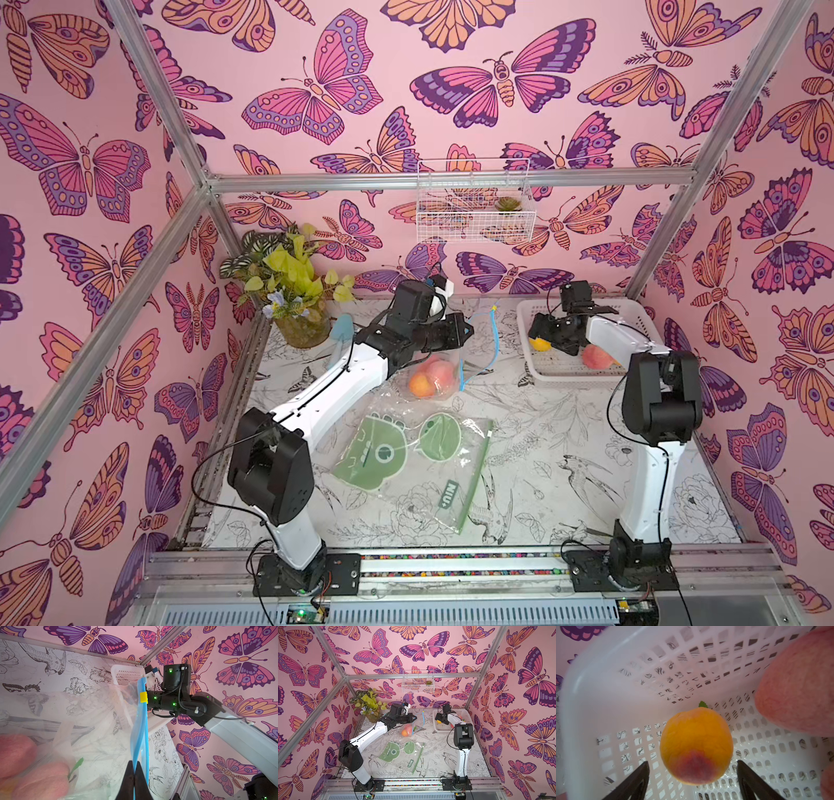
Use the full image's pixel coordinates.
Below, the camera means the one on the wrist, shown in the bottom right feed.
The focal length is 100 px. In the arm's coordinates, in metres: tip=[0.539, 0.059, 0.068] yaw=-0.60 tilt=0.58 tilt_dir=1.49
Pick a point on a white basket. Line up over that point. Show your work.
White basket: pixel (601, 693)
Spot straight below the gripper: (692, 766)
Gap right in the image ~ -0.063 m
Gap up in the image ~ 0.064 m
Image right, in the arm's axes = (cos(yaw), sin(yaw)) = (cos(-0.60), sin(-0.60)) = (0.825, -0.565)
Image up, in the arm's axes = (-sin(yaw), cos(yaw)) = (0.565, 0.825)
Move = gap right * image right + gap up * image up = -0.063 * (0.825, -0.565) + 0.064 * (0.565, 0.825) = (-0.016, 0.088) m
New position = tip + move = (0.539, 0.059) + (-0.016, 0.088) = (0.523, 0.147) m
Length of the move = sqrt((-0.016)**2 + 0.088**2) = 0.089 m
Already lined up (within 0.02 m)? 0.089 >= 0.02, so no
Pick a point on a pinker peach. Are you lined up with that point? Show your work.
Pinker peach: pixel (796, 686)
Spot straight below the gripper: (692, 766)
Gap right in the image ~ 0.073 m
Gap up in the image ~ 0.065 m
Image right, in the arm's axes = (cos(yaw), sin(yaw)) = (cos(-0.60), sin(-0.60)) = (0.825, -0.565)
Image up, in the arm's axes = (-sin(yaw), cos(yaw)) = (0.565, 0.825)
Move = gap right * image right + gap up * image up = 0.073 * (0.825, -0.565) + 0.065 * (0.565, 0.825) = (0.097, 0.012) m
New position = tip + move = (0.539, 0.059) + (0.097, 0.012) = (0.636, 0.071) m
Length of the move = sqrt(0.097**2 + 0.012**2) = 0.098 m
Lined up (within 0.02 m)? 0.098 >= 0.02, so no
